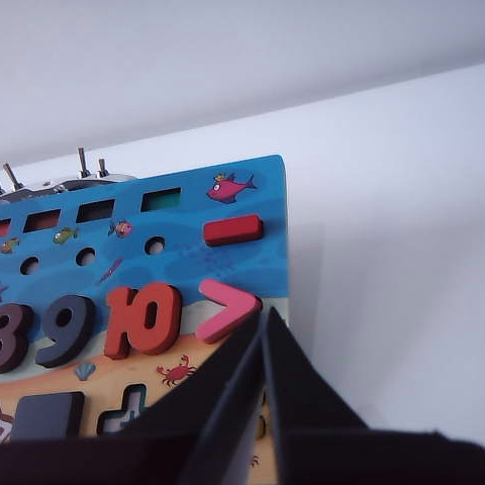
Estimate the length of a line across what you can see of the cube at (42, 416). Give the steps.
Real span ≈ 3.4 cm
Opposite edges: (15, 418), (81, 414)
Span in the image = √((81 - 15)² + (418 - 414)²) = 66 px
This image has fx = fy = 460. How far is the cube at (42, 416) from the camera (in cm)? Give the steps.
Distance = focal length × real span / span in the image = 460 × 3.4 / 66 = 23.7 cm
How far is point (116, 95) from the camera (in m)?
0.56
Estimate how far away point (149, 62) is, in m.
0.53
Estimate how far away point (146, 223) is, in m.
0.28
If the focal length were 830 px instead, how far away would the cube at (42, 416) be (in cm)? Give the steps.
Distance = focal length × real span / span in the image = 830 × 3.4 / 66 = 42.8 cm
